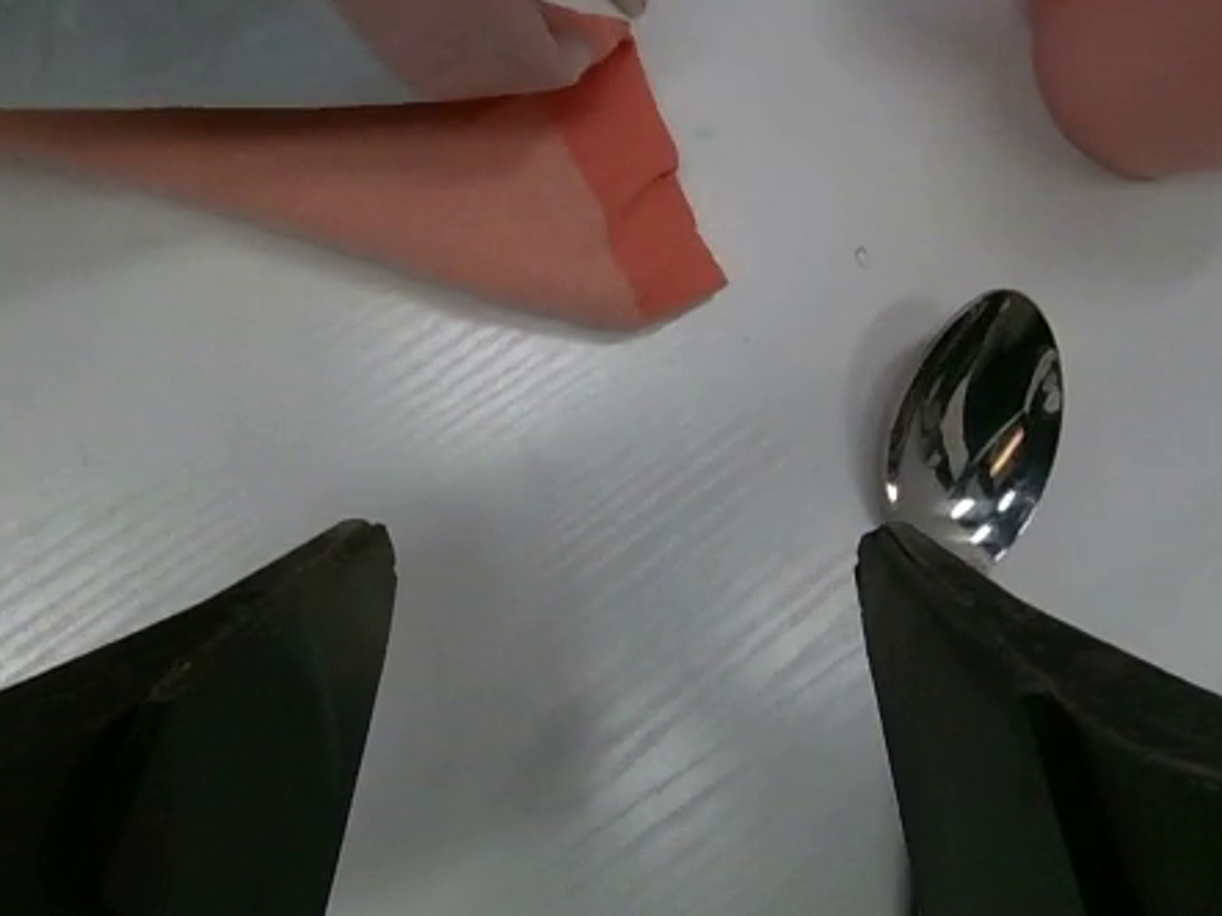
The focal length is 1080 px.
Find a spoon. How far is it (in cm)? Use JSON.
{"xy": [977, 417], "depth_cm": 22.2}
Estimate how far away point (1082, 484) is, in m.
0.253
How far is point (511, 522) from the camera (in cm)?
21.3
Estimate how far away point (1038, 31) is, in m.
0.258
